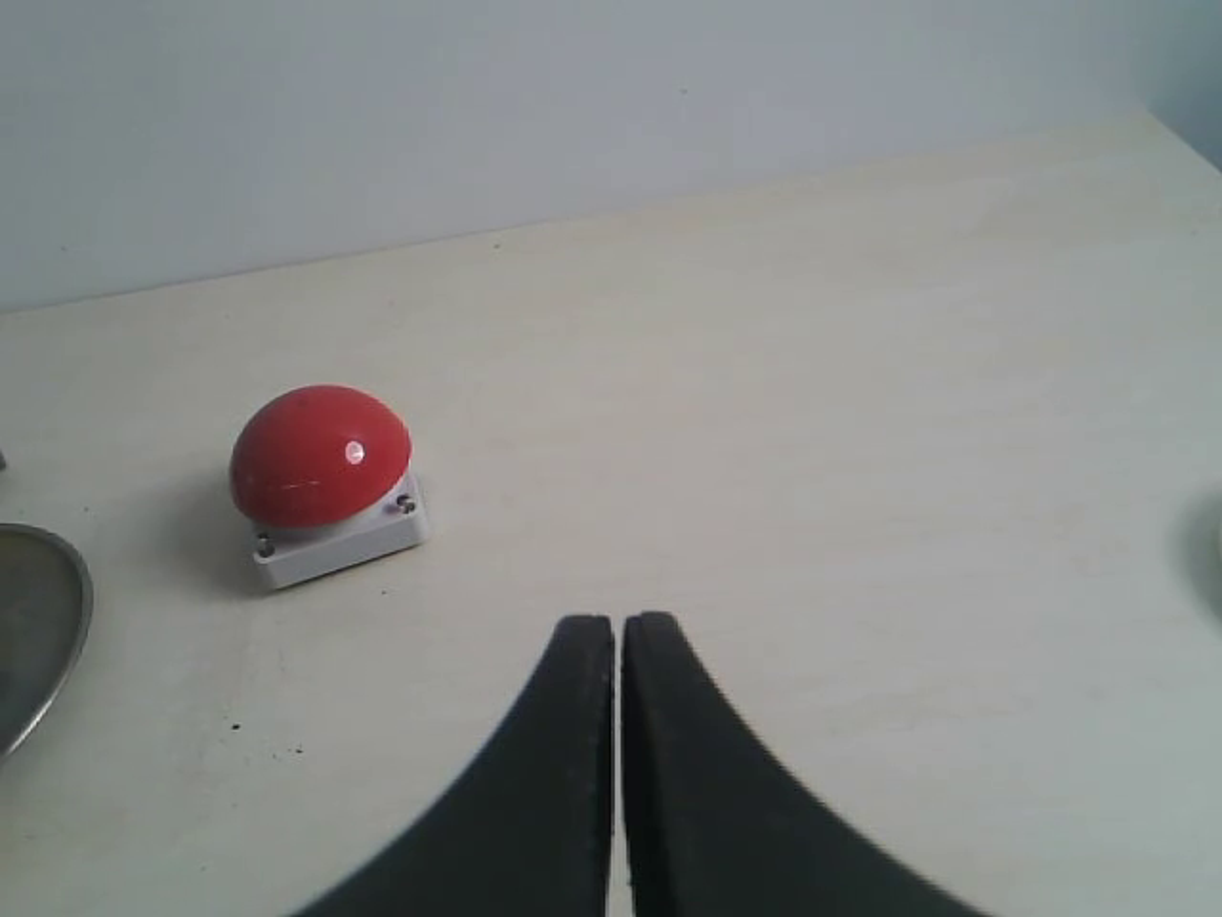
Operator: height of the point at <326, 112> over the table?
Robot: Roughly 0.110 m
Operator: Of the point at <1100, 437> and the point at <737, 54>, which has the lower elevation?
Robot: The point at <1100, 437>
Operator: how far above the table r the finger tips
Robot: Roughly 0.248 m
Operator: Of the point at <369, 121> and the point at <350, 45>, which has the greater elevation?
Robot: The point at <350, 45>
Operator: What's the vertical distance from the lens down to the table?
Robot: Roughly 0.352 m
